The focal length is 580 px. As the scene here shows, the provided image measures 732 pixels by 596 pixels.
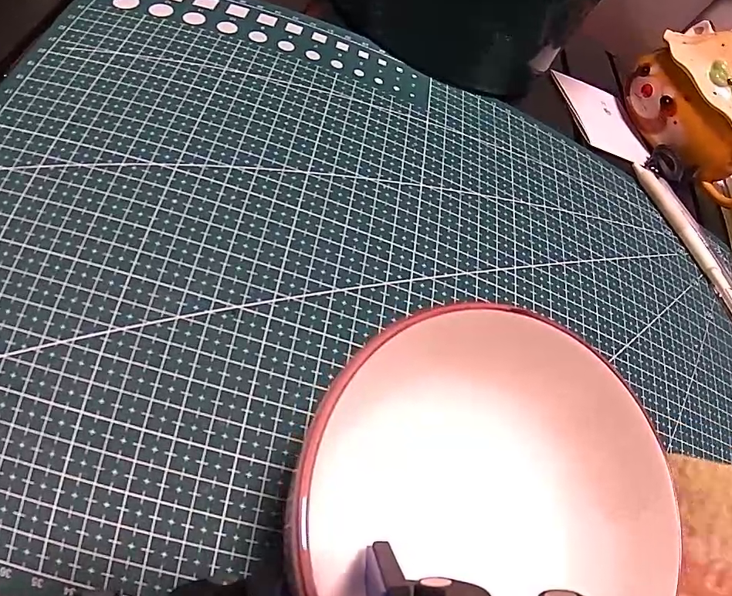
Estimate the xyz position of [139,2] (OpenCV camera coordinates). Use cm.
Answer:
(-10.9, -15.7, 25.0)

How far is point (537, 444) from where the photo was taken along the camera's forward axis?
0.153 metres

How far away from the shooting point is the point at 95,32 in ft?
0.754

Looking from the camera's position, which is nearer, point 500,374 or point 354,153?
point 500,374

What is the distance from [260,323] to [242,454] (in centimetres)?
4.6

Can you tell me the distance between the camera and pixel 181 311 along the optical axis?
0.598ft

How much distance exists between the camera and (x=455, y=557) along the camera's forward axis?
0.140 m

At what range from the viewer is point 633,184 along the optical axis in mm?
344

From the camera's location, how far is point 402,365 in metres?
0.133

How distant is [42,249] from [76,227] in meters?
0.014

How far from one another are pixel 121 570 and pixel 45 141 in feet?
0.524

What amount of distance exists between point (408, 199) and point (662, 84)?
0.807 ft

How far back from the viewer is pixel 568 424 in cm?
15.2

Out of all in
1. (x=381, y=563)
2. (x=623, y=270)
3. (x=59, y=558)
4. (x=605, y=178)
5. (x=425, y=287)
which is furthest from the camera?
(x=605, y=178)

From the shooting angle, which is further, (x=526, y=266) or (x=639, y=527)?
(x=526, y=266)

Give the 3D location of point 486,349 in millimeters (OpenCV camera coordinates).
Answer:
(31, 12, 144)

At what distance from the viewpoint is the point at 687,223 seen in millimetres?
333
